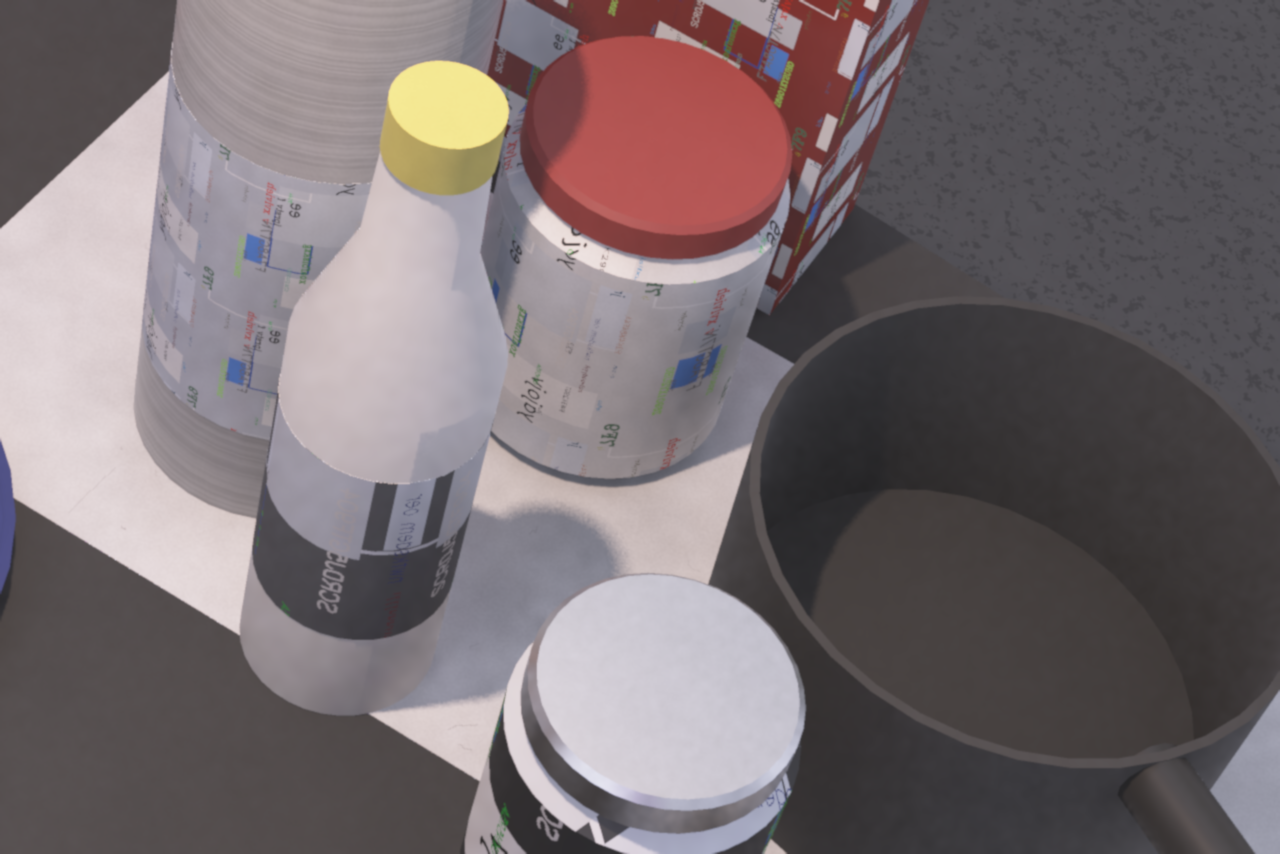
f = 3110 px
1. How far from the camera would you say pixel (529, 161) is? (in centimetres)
92.6cm
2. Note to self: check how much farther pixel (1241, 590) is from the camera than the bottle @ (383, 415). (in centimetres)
13.5cm
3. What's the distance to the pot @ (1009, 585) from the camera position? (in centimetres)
100.4cm
